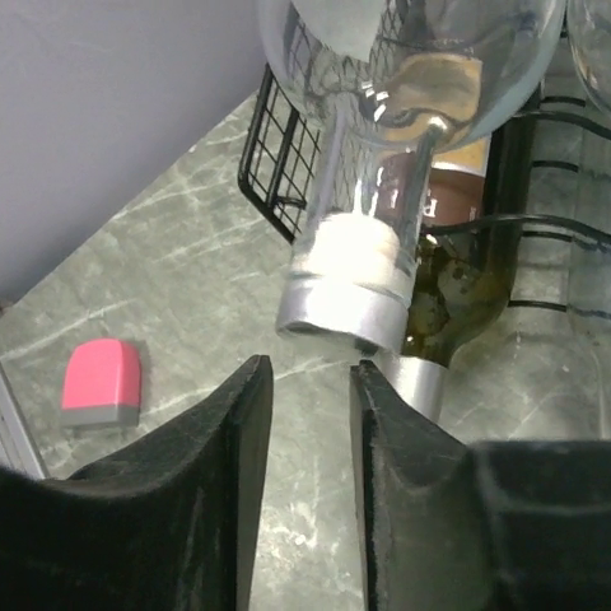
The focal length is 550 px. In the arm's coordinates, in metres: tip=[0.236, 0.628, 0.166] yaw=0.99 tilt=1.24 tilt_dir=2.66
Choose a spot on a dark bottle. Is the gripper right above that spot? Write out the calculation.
Dark bottle: pixel (481, 175)
Where the gripper would land: (409, 438)
Offset right in the image ≈ 0.051 m
Offset up in the image ≈ 0.098 m
Image right, in the arm's axes = (cos(yaw), sin(yaw)) = (cos(0.99), sin(0.99)) = (0.549, 0.836)
Image up, in the arm's axes = (-sin(yaw), cos(yaw)) = (-0.836, 0.549)
Move = offset right × image right + offset up × image up = 0.051 × (0.549, 0.836) + 0.098 × (-0.836, 0.549) = (-0.054, 0.096) m
Target = tip + move = (0.236, 0.628) + (-0.054, 0.096) = (0.182, 0.724) m
Length of the move = √((-0.054)² + 0.096²) = 0.110 m
Lined up (within 0.02 m)? 0.110 ≥ 0.02, so no
